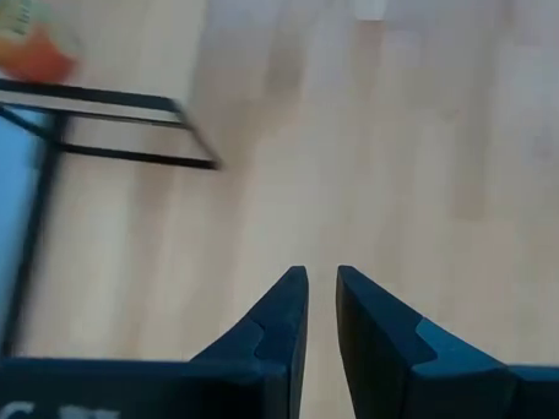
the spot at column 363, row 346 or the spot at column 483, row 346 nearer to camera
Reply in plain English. I'd say the spot at column 363, row 346.
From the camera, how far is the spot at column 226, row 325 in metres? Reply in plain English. It's about 0.454 m away.
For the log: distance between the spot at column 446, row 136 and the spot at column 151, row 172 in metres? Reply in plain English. I get 0.363 m.
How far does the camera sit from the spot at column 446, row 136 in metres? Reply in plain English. That's 0.475 m.
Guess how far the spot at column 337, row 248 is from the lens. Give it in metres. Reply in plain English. It's roughly 0.461 m from the lens.
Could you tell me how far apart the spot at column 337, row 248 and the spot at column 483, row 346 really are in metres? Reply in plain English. I'd say 0.191 m.
